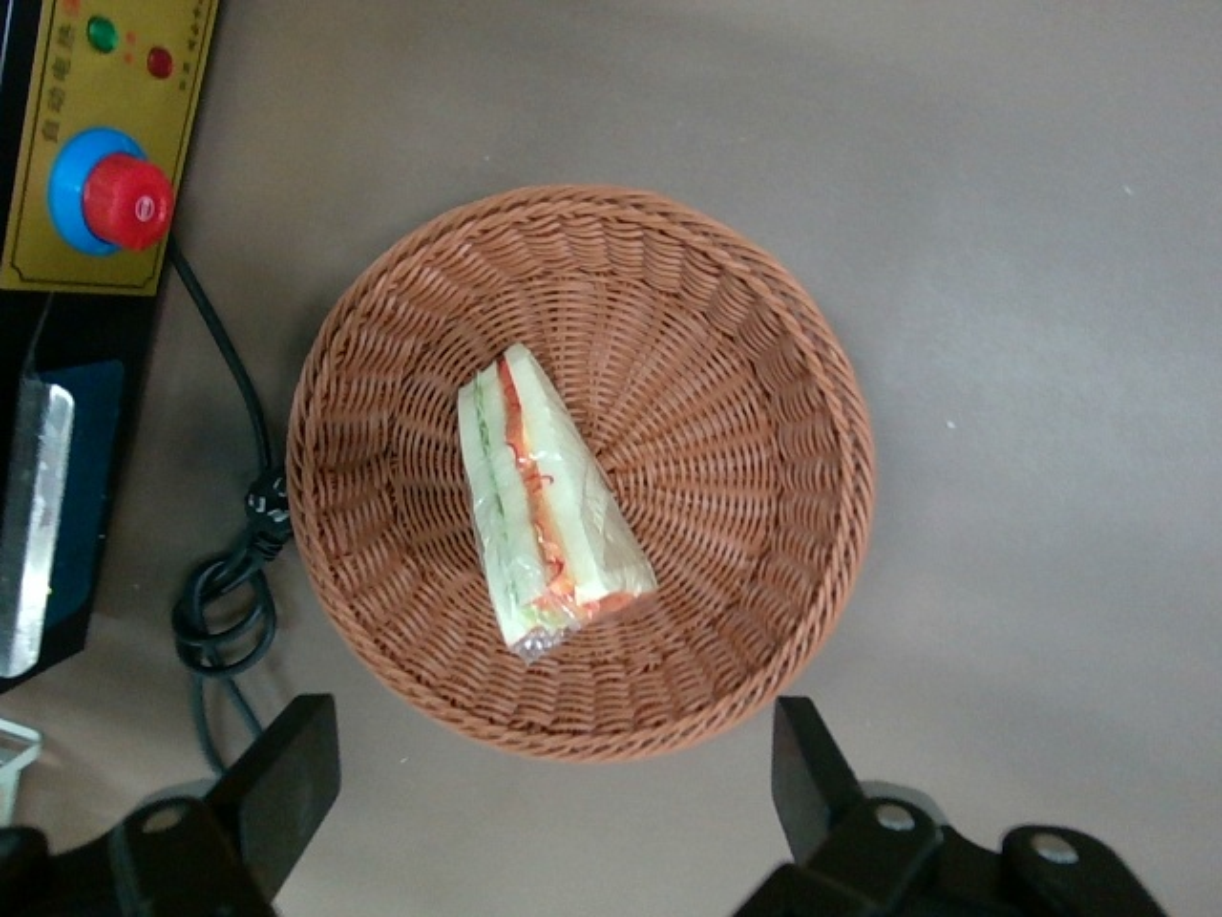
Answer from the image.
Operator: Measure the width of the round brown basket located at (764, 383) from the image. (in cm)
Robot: It's about 29.1 cm across.
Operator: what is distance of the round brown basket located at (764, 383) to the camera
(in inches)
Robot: Somewhere near 15.2 in.
